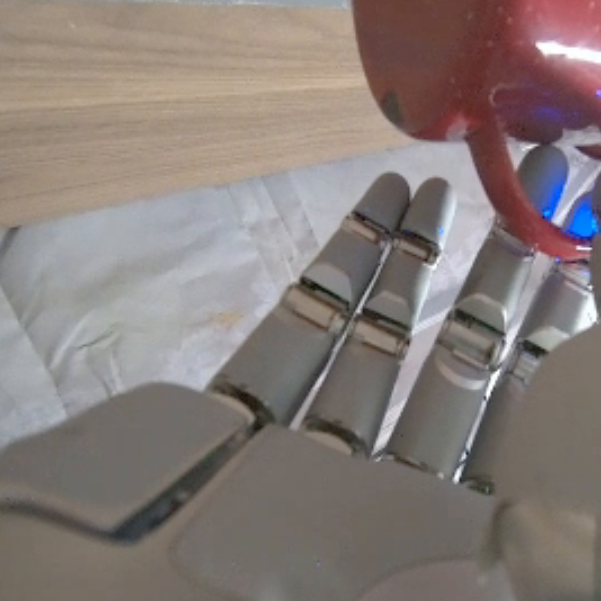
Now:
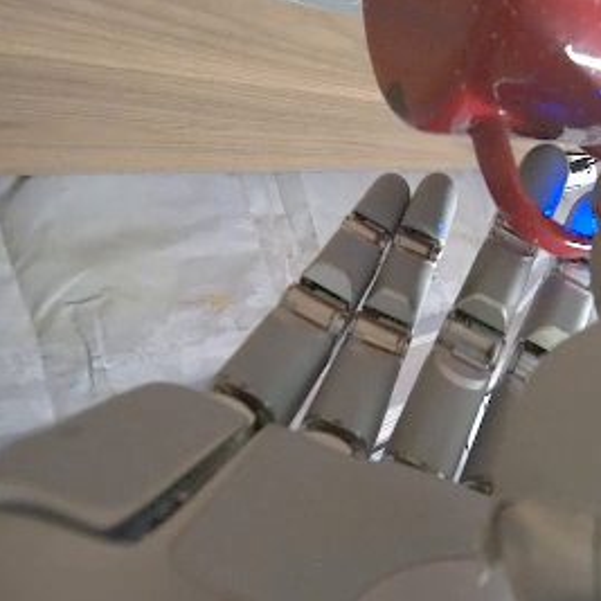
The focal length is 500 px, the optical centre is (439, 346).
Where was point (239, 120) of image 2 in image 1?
[218, 133]
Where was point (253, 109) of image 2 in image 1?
[229, 119]
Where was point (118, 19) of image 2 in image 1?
[76, 57]
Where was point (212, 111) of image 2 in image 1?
[189, 129]
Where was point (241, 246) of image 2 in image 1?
[241, 258]
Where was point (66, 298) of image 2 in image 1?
[77, 342]
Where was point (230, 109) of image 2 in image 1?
[207, 123]
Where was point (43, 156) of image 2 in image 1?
[30, 205]
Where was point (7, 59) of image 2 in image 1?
out of view
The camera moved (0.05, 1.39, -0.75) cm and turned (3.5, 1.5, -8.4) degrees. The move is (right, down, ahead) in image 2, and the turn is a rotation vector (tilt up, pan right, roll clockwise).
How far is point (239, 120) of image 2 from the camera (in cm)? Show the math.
Match in image 1: (218, 133)
Lens distortion: small, but non-square pixels can throw off triangulation
Estimated depth ≈ 38.7 cm
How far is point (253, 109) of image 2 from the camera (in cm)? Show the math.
Match in image 1: (229, 119)
Lens distortion: small, but non-square pixels can throw off triangulation
Estimated depth ≈ 37.8 cm
